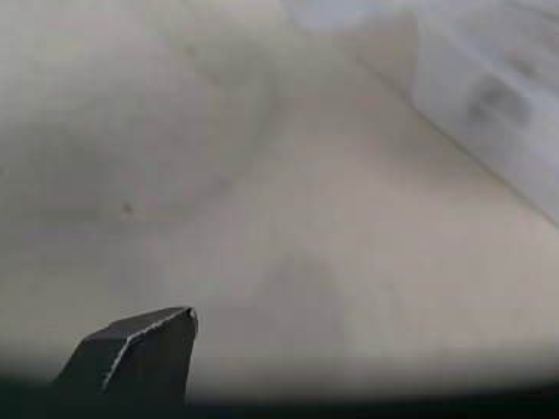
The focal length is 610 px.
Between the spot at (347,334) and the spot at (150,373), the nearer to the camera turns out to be the spot at (150,373).
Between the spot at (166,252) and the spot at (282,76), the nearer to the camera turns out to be the spot at (166,252).
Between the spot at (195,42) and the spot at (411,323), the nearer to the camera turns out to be the spot at (411,323).
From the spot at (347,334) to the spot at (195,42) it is 6.2 inches.
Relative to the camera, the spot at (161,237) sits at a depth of 8.4 inches.
